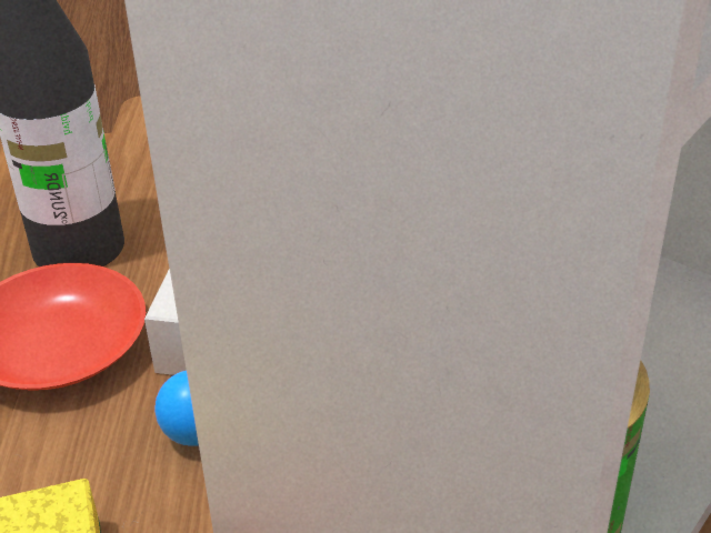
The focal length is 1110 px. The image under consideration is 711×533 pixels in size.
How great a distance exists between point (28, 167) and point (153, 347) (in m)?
0.135

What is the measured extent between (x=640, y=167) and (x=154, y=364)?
0.415m

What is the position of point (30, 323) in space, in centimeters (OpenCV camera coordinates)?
(-19.4, 3.4, 66.4)

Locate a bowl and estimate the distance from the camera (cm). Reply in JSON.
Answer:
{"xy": [66, 324], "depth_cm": 66.3}

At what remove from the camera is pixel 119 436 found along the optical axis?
0.598 m

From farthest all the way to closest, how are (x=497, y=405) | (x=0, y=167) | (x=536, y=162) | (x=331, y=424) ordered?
(x=0, y=167), (x=331, y=424), (x=497, y=405), (x=536, y=162)

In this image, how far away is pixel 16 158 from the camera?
2.148ft

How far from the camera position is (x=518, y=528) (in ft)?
1.215

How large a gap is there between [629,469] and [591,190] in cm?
21.5

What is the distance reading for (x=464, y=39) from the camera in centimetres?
27.6

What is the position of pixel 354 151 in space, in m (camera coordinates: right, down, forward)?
(0.000, -0.033, 0.322)

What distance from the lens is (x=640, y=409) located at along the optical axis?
0.439 metres

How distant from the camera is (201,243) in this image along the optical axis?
39.7 centimetres

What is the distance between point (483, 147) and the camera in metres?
0.291

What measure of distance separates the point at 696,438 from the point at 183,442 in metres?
0.263

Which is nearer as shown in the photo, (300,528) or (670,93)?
(670,93)

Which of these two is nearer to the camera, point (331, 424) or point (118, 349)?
point (331, 424)

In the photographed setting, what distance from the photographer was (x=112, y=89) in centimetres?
270.1
